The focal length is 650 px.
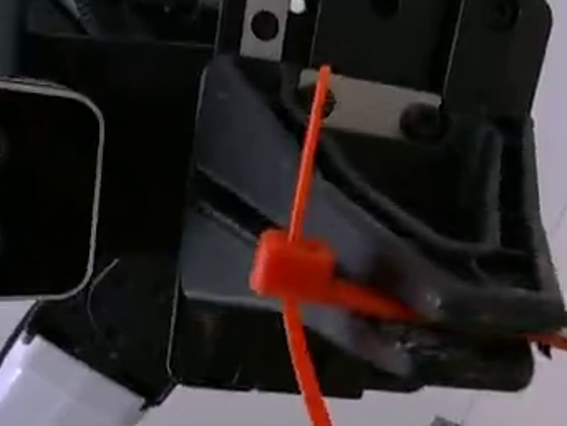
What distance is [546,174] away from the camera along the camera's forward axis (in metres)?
0.794

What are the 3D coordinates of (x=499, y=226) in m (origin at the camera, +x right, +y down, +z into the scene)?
(0.032, 0.002, 0.094)

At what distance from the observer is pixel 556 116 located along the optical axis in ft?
2.569

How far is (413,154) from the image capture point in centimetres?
12.1

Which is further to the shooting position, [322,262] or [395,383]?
[395,383]

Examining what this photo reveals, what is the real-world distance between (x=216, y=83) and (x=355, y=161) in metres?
0.029

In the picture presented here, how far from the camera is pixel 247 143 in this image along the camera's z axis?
11.0 cm

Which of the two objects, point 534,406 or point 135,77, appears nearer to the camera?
point 135,77

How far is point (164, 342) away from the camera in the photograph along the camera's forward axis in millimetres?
229

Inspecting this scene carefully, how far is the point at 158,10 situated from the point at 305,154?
0.397 ft

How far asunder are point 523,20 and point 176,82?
7.6cm

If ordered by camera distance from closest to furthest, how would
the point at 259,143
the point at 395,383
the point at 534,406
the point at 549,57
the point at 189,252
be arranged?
the point at 259,143
the point at 189,252
the point at 395,383
the point at 534,406
the point at 549,57

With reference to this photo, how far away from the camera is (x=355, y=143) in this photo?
12.0 cm

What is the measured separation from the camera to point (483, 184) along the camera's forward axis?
110mm

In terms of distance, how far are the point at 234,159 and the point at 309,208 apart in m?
0.028

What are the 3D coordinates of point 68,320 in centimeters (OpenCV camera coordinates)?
(-7.6, 3.9, 23.7)

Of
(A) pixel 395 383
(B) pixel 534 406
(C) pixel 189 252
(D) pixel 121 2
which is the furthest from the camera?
(B) pixel 534 406

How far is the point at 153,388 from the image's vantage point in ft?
0.800

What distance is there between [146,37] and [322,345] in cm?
10.6

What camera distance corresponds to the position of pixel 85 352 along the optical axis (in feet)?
0.789

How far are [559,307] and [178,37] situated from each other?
0.155 metres

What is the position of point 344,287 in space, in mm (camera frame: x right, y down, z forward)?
(7, 9, 75)

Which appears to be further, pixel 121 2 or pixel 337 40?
pixel 121 2
